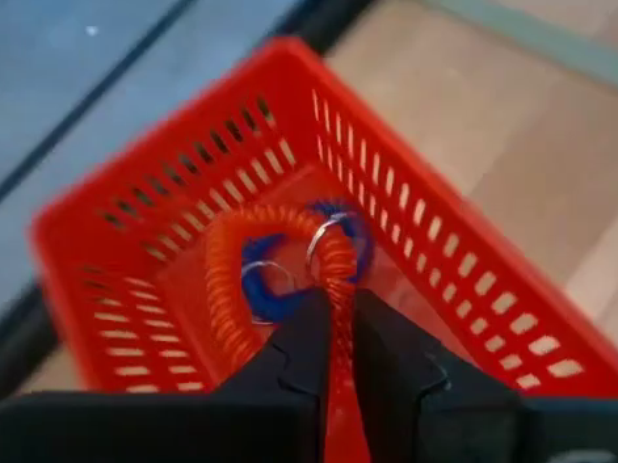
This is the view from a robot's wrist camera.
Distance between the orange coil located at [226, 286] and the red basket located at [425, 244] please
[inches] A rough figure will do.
Roughly 3 in.
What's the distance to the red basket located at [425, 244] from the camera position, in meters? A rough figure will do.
Roughly 0.13 m.
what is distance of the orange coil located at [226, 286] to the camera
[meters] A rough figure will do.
Roughly 0.16 m.
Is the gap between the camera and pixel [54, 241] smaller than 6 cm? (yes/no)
No.
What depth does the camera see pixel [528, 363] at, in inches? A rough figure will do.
Roughly 4 in.
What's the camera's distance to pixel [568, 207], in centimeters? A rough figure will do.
Roughly 16 cm.
